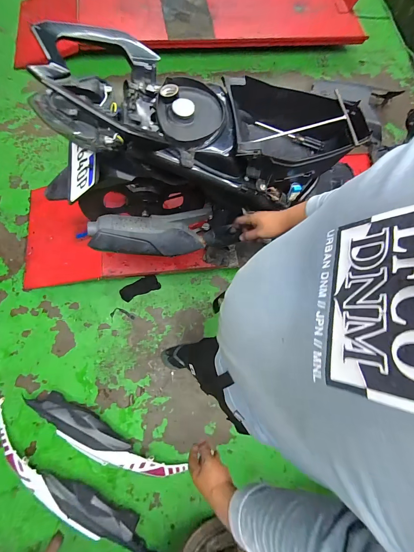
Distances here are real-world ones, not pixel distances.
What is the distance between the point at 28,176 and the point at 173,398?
1.52m

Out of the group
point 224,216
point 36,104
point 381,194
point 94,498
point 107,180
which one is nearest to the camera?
point 381,194

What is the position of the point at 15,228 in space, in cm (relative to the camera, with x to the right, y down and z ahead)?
(-109.4, -28.0, 132.2)

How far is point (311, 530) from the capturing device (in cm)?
35.4

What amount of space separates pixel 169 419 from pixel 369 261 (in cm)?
130.4

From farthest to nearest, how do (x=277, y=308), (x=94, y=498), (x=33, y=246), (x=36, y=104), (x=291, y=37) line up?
(x=291, y=37)
(x=33, y=246)
(x=94, y=498)
(x=36, y=104)
(x=277, y=308)

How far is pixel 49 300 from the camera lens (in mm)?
1267

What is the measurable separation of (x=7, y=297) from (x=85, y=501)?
3.162ft

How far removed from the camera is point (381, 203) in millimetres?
205

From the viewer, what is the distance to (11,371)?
3.938 ft

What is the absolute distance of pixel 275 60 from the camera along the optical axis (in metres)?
1.79

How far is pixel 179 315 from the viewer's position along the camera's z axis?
136.3 cm

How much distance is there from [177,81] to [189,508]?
1.62 metres

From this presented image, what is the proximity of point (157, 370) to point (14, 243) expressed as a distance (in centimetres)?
103.8

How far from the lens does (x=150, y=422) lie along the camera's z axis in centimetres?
125.7

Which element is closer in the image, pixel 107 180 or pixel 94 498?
pixel 107 180

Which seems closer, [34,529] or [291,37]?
[34,529]

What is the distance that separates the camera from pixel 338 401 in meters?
0.19

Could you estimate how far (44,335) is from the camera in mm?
1243

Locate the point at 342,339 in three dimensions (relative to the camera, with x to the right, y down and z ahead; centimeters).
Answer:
(9.0, 4.1, 19.6)

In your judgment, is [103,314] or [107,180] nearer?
[107,180]

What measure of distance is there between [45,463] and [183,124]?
1453 millimetres

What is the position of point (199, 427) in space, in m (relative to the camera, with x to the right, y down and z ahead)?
(-0.053, 0.685, 1.290)
